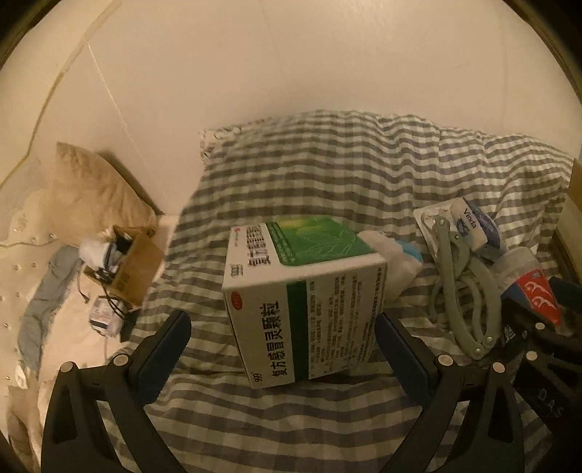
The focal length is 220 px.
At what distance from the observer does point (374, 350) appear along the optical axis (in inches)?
5.17

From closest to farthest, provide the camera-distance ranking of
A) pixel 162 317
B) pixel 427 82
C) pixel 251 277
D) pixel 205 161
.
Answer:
1. pixel 251 277
2. pixel 162 317
3. pixel 427 82
4. pixel 205 161

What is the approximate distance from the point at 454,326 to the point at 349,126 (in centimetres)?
23.8

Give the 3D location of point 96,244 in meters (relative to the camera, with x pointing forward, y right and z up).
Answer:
(0.370, -0.414, 0.008)

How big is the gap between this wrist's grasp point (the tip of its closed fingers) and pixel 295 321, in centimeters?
3.9

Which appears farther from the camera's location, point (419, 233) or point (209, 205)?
point (209, 205)

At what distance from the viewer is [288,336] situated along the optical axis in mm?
95

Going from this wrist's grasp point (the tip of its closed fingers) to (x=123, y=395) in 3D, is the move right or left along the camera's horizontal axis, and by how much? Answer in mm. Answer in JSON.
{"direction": "left", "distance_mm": 47}

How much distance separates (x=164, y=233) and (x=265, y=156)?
0.430m

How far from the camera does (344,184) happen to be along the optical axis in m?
0.207

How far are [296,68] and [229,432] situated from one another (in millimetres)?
407

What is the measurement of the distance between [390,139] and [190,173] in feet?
1.370

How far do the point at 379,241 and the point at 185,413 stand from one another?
174 mm

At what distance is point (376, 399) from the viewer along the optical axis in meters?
0.101

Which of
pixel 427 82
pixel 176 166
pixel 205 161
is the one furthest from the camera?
pixel 176 166

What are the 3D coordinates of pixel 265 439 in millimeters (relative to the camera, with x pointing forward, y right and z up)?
(87, -9, -103)

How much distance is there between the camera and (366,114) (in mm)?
256

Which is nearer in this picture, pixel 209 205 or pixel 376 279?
pixel 376 279

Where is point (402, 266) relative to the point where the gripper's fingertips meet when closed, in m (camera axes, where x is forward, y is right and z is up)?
(0.011, 0.085, 0.022)

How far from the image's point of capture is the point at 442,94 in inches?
8.40

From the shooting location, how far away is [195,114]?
1.127 ft

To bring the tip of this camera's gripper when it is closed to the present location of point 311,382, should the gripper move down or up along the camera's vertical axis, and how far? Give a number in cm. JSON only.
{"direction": "down", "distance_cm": 5.2}

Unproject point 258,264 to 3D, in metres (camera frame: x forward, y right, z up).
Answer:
(0.098, -0.011, -0.007)

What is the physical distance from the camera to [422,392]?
5.4 cm

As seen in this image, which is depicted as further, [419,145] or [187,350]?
[419,145]

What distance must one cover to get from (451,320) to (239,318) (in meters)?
0.152

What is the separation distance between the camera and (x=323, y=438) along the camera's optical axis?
0.268 feet
